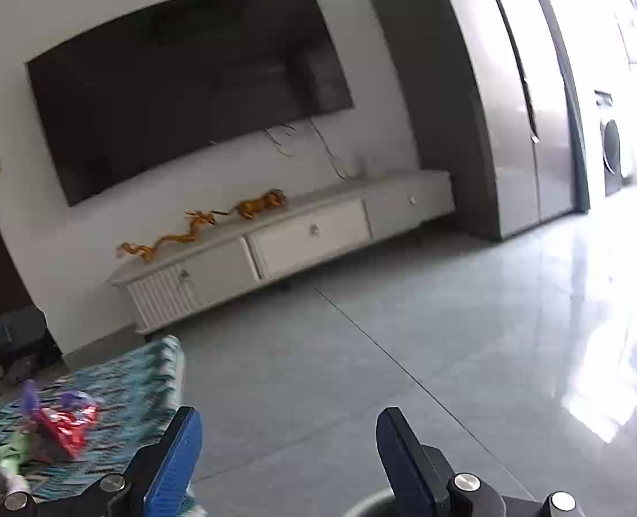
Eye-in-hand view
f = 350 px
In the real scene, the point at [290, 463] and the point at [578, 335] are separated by 104.1 cm, point to point.
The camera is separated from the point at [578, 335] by 96.0 cm.
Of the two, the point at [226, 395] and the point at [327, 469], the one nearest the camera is the point at [327, 469].
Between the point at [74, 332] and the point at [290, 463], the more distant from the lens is the point at [74, 332].
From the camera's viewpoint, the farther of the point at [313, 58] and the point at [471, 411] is the point at [313, 58].
